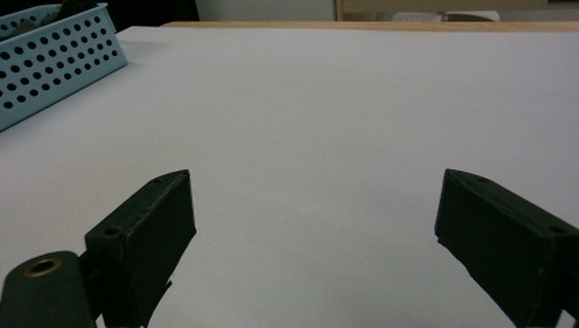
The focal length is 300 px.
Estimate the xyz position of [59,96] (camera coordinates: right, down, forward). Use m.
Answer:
(-0.301, -0.088, 0.386)

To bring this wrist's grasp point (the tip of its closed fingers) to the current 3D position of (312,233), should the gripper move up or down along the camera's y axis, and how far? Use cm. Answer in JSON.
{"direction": "down", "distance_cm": 3.4}

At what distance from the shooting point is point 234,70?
371 mm

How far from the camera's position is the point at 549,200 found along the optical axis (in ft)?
0.54

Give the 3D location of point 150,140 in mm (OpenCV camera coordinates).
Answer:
(-131, -22, 281)

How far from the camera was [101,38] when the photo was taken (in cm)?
41.1

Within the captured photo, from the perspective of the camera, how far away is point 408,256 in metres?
0.15

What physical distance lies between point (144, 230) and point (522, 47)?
378 mm

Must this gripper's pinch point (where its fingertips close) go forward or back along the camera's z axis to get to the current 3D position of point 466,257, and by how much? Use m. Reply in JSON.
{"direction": "back", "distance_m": 0.030}

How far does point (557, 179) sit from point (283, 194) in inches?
6.49

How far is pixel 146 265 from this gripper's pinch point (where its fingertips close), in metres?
0.06

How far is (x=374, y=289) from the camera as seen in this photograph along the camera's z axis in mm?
144

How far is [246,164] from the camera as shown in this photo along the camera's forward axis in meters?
0.23

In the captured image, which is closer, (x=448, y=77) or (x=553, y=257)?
(x=553, y=257)

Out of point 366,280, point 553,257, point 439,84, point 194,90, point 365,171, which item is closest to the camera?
point 553,257

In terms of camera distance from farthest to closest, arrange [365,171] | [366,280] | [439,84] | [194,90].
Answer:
[194,90] → [439,84] → [365,171] → [366,280]

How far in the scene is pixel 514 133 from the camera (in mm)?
208

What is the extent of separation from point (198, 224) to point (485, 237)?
0.16m

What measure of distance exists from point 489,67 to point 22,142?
487 mm

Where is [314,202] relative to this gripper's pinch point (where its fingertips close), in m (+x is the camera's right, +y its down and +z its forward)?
(0.008, 0.019, 0.079)

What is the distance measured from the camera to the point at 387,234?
165 millimetres

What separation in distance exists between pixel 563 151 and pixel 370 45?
0.23 metres

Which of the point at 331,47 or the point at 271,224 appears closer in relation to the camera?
the point at 271,224

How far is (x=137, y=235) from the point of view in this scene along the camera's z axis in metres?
0.07

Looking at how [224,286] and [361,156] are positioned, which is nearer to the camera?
[224,286]

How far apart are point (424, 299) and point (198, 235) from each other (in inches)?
5.14

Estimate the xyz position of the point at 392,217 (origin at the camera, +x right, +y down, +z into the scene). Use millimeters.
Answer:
(60, 32, 173)
